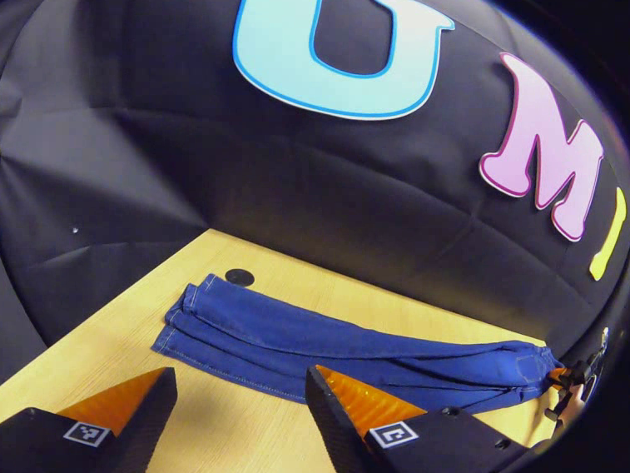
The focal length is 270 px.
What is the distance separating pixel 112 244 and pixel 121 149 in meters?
0.24

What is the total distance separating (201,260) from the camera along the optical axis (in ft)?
1.60

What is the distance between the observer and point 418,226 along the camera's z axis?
1.433 ft

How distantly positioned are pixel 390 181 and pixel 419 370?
1.131ft

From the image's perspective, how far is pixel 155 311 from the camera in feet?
1.11

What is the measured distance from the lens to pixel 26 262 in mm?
305

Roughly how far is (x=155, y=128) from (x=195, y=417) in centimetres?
52.6

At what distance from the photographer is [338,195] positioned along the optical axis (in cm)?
43.5

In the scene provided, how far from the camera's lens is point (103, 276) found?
447mm

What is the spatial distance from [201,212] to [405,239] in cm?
41.9

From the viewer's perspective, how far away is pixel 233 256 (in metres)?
0.54

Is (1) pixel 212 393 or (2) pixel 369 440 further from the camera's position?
(1) pixel 212 393

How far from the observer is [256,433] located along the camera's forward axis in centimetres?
22.6

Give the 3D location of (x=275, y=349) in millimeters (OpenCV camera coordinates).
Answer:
(-48, 180, 342)

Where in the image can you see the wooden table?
[208, 465]

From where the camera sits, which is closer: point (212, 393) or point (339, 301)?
point (212, 393)

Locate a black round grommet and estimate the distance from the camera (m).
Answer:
(240, 276), 0.485 m

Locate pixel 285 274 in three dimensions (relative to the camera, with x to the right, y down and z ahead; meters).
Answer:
(-0.058, 0.087, 0.533)

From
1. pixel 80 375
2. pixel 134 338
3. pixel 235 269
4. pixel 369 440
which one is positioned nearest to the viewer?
pixel 369 440
